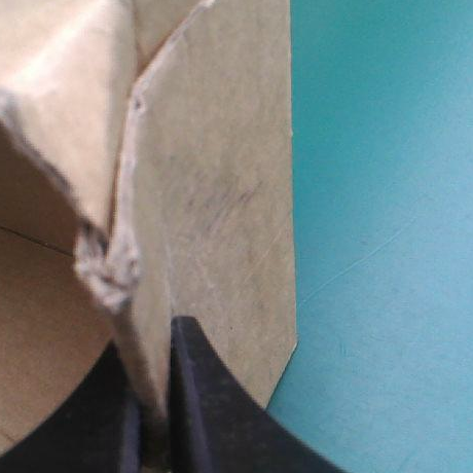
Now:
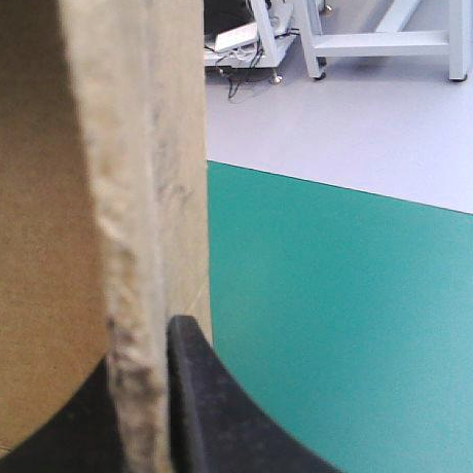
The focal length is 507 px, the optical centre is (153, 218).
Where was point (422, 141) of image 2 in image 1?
out of view
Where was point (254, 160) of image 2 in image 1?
out of view
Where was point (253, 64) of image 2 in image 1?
out of view
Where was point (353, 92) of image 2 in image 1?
out of view
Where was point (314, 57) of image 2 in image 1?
out of view
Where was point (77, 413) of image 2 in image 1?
on the gripper
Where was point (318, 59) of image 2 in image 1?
out of view
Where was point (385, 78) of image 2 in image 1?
out of view
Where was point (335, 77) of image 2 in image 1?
out of view
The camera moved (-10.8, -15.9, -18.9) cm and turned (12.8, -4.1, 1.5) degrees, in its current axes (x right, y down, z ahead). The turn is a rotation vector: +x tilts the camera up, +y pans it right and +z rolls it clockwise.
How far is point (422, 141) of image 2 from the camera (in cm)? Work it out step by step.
In image 1: out of view, so can't triangulate
Depth ≈ 174.4 cm
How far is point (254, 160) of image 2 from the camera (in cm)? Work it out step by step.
In image 1: out of view, so can't triangulate
Depth ≈ 200.8 cm
